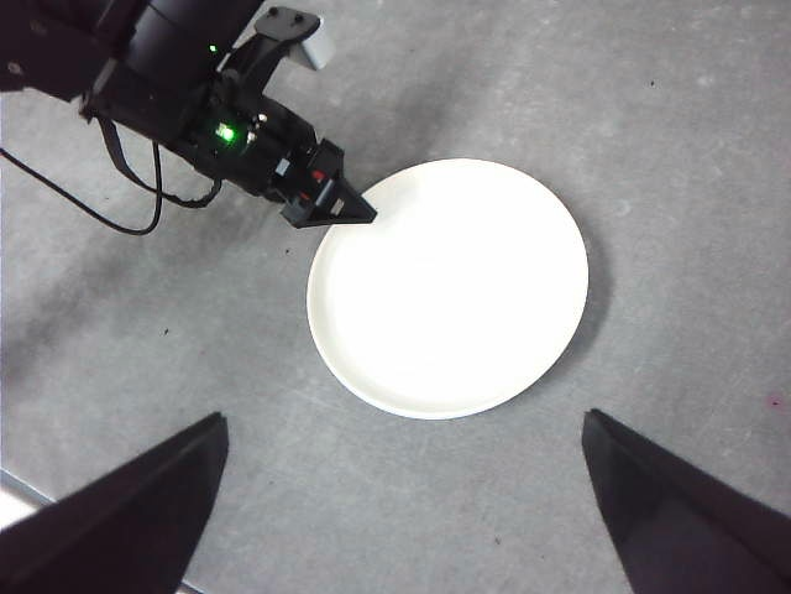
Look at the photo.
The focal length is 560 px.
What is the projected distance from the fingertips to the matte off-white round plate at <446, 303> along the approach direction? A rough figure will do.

About 29 cm.

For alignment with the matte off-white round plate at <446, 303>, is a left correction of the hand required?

No.

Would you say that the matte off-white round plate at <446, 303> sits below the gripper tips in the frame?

No.

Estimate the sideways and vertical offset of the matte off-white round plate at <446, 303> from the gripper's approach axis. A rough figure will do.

3 cm right, then 9 cm down.

